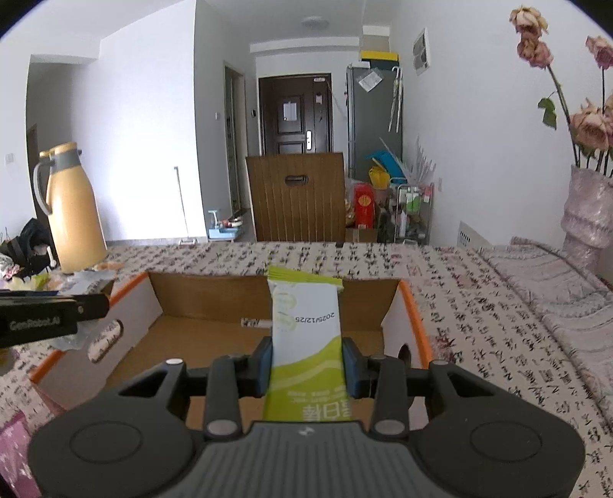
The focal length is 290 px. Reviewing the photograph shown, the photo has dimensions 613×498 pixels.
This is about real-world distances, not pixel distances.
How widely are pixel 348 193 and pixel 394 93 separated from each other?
1.49m

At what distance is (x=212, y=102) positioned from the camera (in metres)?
2.55

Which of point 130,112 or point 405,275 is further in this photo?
point 130,112

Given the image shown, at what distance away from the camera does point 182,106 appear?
2161 mm

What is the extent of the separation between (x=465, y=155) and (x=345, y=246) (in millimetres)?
1120

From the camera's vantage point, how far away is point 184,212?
8.734 feet

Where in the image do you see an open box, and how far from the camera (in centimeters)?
(398, 306), 28.4 centimeters

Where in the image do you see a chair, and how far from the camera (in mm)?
(297,195), 1090 mm

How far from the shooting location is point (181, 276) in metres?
0.34

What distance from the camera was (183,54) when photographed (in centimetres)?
190.4

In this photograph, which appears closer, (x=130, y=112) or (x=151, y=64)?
(x=151, y=64)

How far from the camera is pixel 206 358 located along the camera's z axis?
293 mm

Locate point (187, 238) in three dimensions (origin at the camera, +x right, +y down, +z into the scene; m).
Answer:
(-1.258, -0.406, 2.776)

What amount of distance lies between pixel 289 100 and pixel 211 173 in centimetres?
222.8

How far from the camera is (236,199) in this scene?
11.714ft

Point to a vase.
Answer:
[585,214]

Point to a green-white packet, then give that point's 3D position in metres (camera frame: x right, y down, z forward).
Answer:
(306, 333), at (-0.001, 0.028, 0.139)

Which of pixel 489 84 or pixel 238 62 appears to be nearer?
pixel 489 84

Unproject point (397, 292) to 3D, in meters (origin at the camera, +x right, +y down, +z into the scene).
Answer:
(0.097, 0.016, 0.297)

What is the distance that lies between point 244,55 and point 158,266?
4.23m

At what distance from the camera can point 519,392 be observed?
21.6 centimetres
